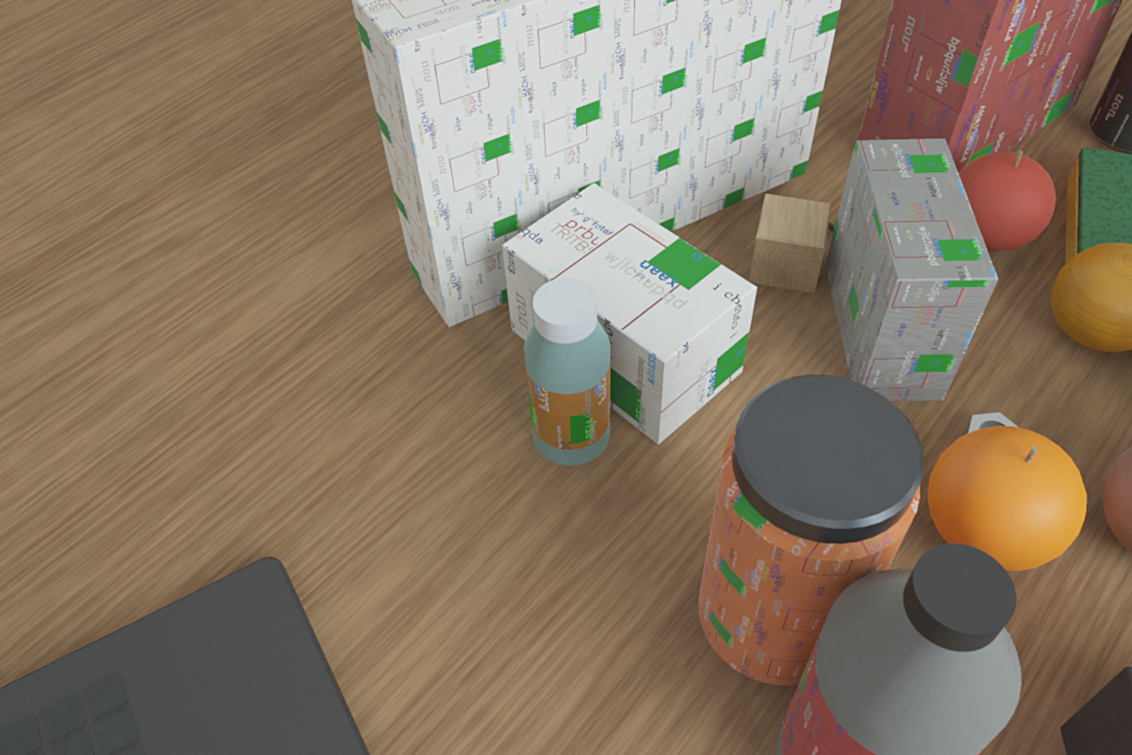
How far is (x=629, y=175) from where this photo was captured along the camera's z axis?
57.7 centimetres

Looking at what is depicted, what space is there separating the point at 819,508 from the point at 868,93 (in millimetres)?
484

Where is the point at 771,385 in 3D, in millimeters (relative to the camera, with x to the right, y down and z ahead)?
(79, 3, 372)

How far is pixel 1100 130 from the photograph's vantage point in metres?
0.671

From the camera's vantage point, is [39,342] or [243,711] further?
[39,342]

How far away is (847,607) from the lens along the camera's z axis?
33.5 cm

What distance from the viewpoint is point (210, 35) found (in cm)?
79.9

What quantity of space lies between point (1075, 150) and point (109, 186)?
0.678 meters

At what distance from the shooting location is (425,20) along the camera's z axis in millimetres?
452

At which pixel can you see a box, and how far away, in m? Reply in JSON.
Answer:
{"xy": [642, 304], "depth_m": 0.499}

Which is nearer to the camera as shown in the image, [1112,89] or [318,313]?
[318,313]

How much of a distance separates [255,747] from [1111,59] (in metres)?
0.754

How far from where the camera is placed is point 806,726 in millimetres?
368

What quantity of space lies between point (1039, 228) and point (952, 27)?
131 millimetres

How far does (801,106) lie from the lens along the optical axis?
615mm

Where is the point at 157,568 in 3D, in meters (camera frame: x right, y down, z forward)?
(-0.208, 0.098, 0.494)

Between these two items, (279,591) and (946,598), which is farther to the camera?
(279,591)

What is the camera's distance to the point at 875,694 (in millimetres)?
314
